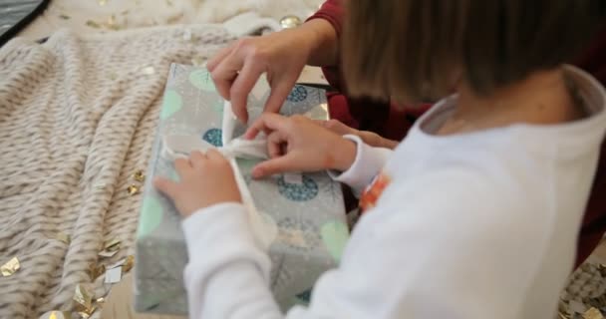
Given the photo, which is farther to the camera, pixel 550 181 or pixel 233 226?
pixel 233 226

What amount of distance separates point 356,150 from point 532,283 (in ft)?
0.67

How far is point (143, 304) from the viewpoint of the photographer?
47 centimetres

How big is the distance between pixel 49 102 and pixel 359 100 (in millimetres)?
513

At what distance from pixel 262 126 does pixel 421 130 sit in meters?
0.17

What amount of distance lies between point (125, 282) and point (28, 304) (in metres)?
0.10

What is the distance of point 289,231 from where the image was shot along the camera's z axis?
46 centimetres

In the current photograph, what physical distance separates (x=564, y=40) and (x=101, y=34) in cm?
93

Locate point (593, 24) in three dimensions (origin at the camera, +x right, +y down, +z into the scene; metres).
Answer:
(0.17, -0.08, 0.32)

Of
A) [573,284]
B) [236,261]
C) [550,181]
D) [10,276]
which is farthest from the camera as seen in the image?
[573,284]

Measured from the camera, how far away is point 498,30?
1.02ft

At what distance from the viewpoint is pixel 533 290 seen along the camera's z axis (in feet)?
1.25

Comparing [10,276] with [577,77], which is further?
[10,276]

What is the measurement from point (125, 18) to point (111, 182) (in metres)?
0.52

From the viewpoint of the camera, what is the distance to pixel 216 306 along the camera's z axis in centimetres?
39

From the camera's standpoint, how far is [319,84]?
93 cm

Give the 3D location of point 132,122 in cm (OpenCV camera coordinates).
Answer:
(-26, -6, 84)

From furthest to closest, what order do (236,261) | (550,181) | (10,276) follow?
(10,276) > (236,261) > (550,181)

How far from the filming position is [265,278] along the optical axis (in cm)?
42

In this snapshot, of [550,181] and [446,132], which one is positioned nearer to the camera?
[550,181]

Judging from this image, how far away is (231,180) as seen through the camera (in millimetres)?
458

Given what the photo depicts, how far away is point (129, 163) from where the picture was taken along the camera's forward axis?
795 mm

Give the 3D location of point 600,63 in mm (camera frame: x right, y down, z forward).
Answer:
(272, -88, 505)
